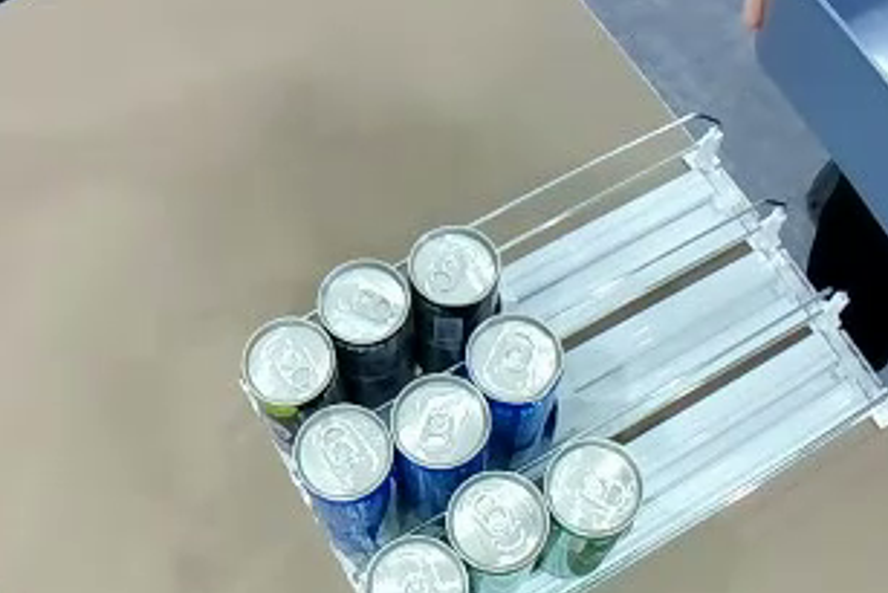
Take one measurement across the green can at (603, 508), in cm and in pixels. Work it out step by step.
Actual span ≈ 4.4 cm
Opposite edges: (549, 507), (636, 510)
Apparent span = √((636 - 549)² + (510 - 507)²) = 87 px
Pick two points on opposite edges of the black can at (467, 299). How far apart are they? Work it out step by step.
Actual span ≈ 4.7 cm
Opposite edges: (415, 299), (498, 299)
Apparent span = 498 - 415 = 83 px
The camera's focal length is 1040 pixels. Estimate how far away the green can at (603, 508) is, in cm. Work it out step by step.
Depth = focal length · actual span / apparent span = 1040 · 4.4 / 87 = 52.6 cm
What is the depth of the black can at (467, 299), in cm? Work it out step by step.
Depth = focal length · actual span / apparent span = 1040 · 4.7 / 83 = 58.9 cm
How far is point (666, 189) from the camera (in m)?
0.735
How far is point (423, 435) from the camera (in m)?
0.529
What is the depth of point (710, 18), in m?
1.888
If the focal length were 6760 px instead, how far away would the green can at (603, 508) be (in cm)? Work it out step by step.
Depth = focal length · actual span / apparent span = 6760 · 4.4 / 87 = 341.9 cm
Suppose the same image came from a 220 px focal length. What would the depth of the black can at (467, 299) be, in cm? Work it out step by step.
Depth = focal length · actual span / apparent span = 220 · 4.7 / 83 = 12.5 cm
